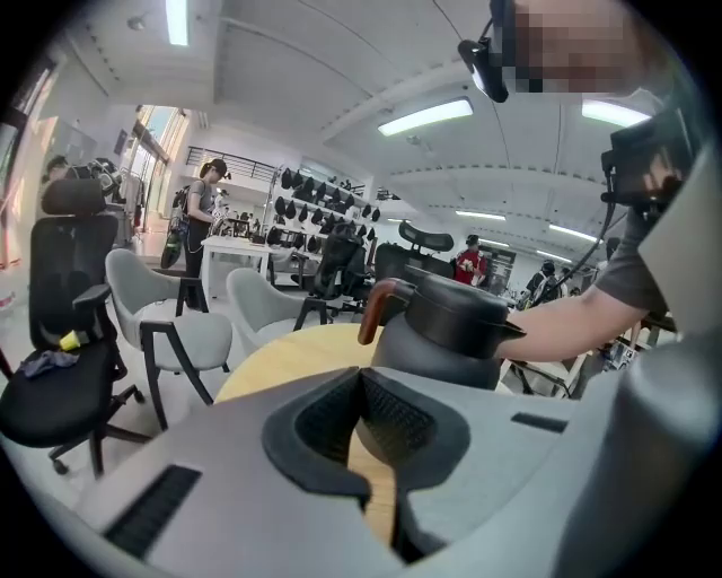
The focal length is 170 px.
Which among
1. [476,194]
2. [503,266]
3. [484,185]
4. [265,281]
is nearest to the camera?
[265,281]

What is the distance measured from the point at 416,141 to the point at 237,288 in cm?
254.4

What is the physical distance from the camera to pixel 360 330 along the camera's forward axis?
0.25 metres

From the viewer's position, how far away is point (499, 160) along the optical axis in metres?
1.84

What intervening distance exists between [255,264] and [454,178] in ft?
12.18

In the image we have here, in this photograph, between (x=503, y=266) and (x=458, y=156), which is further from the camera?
(x=503, y=266)

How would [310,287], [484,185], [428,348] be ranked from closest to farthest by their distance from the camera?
[428,348]
[310,287]
[484,185]

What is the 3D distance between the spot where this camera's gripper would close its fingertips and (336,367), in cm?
23.3

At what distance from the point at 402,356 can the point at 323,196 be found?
113.70 inches

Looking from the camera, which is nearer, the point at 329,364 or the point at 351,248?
the point at 329,364

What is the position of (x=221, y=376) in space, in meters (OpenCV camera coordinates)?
(-0.999, 0.674, 0.950)

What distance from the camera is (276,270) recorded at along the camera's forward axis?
171.1 centimetres

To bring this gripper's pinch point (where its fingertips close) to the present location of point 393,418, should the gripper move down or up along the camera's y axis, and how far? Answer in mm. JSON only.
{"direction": "down", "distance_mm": 19}

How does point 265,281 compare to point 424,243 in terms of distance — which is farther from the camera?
point 424,243

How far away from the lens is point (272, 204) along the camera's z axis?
6.870ft

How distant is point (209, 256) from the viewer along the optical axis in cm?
110.8

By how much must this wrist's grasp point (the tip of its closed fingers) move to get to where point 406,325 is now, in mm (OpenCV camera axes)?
(39, -13, 50)

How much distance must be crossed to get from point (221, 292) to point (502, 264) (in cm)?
659.3

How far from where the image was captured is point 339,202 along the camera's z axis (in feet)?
8.97

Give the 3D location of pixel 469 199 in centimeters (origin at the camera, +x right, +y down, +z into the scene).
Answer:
(274.7, -210.7, 351.8)

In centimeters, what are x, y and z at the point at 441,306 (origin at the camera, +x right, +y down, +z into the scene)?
(6.9, 1.9, 13.4)

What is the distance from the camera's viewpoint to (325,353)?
0.34m

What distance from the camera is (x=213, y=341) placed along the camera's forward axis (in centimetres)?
59.0

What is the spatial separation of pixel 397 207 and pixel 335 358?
5.28m

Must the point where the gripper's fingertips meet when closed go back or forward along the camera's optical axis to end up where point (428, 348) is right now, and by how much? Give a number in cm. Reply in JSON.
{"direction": "forward", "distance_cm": 2.4}

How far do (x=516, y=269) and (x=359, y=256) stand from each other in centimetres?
484.5

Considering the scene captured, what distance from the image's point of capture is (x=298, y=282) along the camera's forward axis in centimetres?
187.5
